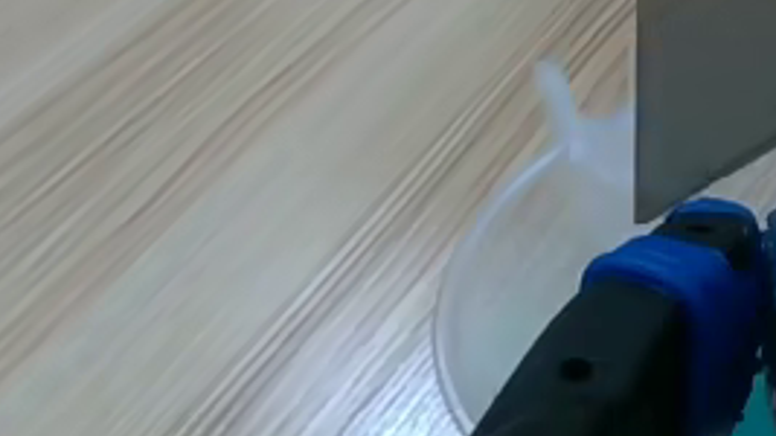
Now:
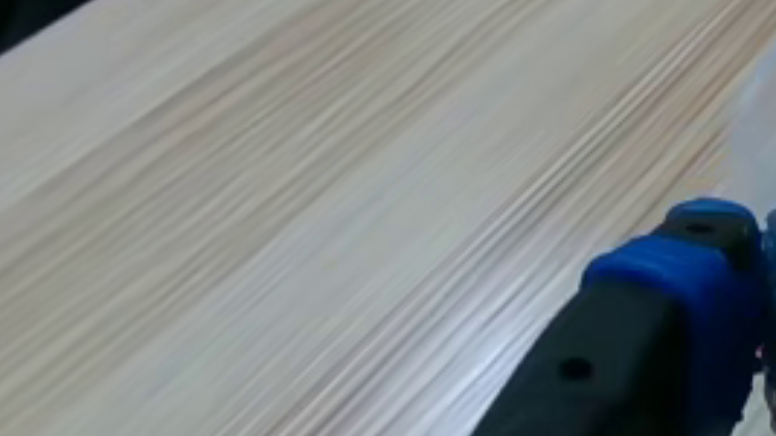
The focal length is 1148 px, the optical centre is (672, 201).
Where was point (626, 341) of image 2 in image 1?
on the gripper
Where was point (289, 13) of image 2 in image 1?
[18, 112]
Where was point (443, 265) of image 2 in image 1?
[189, 415]
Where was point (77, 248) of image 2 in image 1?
out of view
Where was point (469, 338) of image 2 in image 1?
out of view
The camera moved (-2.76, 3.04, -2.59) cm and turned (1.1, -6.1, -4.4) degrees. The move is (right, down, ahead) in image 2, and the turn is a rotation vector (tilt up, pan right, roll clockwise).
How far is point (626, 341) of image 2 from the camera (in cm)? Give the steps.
Match in image 1: it moves with the camera, so can't triangulate
Estimated depth ≈ 9.2 cm
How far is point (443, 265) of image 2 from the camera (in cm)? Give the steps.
Match in image 1: (189, 415)
Lens distortion: small
Corrected for the turn = (189, 415) rotated by (-1.1, 6.1, 4.4) degrees = (311, 397)
Disparity in x = 311 - 443 = -132 px
Pixels from centre = 311 - 672 = -361 px
Depth = (focal length * move right - pixels from centre * move ahead) / disparity = (1148 * (-2.76) - (-361) * (-2.59)) / (-132) = (-3168.48 - 934.99) / (-132) = -4103.47 / (-132) = 31.1 cm
